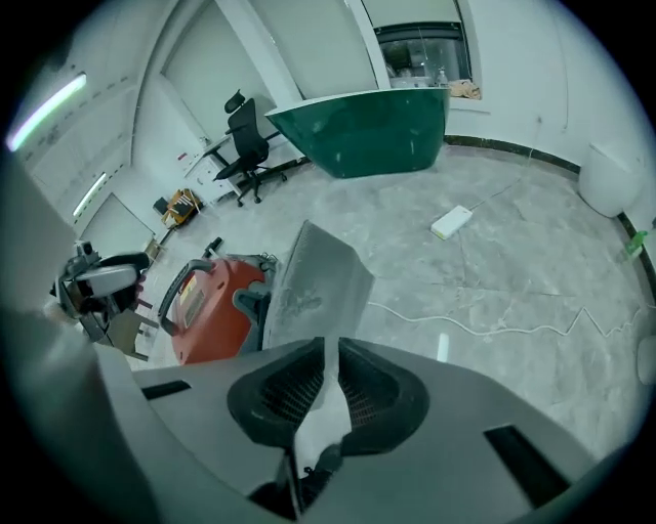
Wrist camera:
### Which object, point (236,250) or point (212,207), has more distance to the camera?
Point (212,207), by depth.

### Which object, point (322,155) or point (206,235), has more distance to the camera?
Point (206,235), by depth.

### Which object, point (194,265) or point (353,183), has more distance to the camera?
Point (353,183), by depth.

### Range to point (449,247)?
Approximately 0.539 metres.

### How long would a straight line from point (236,250) to point (206,235) be?
approx 1.014 metres

